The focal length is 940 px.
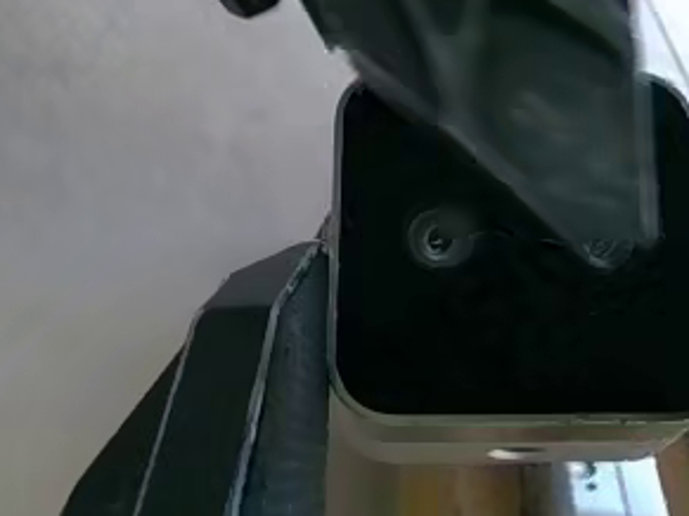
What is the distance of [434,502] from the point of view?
0.193m

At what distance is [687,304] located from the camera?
0.100 metres

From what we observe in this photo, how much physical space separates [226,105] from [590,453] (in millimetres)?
186

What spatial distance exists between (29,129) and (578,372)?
0.596ft

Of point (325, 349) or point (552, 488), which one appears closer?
point (325, 349)

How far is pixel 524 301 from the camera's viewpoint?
0.336 feet

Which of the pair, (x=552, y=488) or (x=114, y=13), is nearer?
(x=552, y=488)

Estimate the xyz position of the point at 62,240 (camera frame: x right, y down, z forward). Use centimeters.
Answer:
(-6.6, -0.4, 22.6)

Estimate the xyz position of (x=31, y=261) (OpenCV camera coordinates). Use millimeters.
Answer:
(-71, 1, 221)

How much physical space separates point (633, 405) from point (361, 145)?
4.2 cm

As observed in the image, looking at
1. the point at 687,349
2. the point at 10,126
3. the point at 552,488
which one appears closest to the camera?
the point at 687,349

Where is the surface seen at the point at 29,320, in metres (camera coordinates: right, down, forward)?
(-0.068, 0.013, 0.212)

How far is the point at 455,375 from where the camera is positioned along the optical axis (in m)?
0.102

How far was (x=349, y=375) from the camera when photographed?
103mm

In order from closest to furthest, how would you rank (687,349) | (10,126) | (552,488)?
(687,349) < (552,488) < (10,126)

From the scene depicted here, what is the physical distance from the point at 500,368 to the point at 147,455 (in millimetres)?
44

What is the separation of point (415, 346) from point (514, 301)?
1.2cm

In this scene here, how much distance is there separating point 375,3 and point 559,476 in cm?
11.9

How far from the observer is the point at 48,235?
226 mm

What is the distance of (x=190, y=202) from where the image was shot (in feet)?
0.805

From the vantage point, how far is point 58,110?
24.9cm

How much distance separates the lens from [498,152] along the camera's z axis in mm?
84
